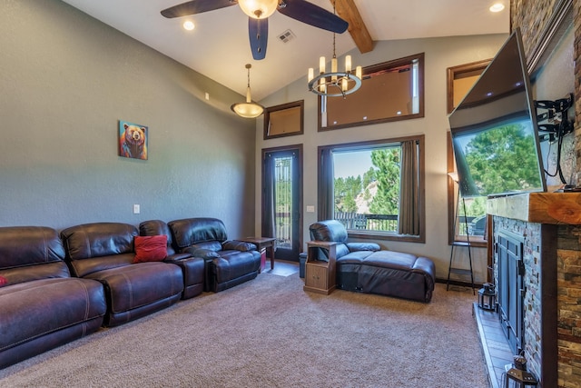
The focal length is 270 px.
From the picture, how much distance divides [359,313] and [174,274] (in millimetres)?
2196

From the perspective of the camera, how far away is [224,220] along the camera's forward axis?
18.1 ft

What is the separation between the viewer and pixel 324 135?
540 cm

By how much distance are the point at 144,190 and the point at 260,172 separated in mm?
2648

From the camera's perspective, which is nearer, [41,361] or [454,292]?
[41,361]

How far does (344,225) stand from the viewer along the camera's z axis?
529cm

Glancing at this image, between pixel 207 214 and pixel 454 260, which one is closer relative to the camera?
pixel 454 260

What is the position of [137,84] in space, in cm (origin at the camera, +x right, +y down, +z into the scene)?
(-227, -163, 404)

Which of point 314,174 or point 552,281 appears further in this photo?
point 314,174

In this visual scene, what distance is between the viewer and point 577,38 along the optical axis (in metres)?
1.57

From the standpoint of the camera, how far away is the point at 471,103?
236 cm

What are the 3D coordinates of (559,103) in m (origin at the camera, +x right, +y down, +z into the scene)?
(1.81, -0.61, 1.83)

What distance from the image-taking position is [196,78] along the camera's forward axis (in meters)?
4.95

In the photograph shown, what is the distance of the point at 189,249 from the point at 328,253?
2.05 meters

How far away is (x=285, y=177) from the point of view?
5.93 meters

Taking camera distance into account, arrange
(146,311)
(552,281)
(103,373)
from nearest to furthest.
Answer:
(552,281) < (103,373) < (146,311)

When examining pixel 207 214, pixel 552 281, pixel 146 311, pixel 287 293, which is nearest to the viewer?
pixel 552 281

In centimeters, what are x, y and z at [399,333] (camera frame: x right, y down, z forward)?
(105, 134, 261)

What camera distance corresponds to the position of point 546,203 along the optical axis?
1.32 meters

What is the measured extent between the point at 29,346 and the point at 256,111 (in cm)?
392

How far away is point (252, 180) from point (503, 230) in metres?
4.77

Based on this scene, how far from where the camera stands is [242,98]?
599cm

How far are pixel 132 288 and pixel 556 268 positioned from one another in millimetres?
3324
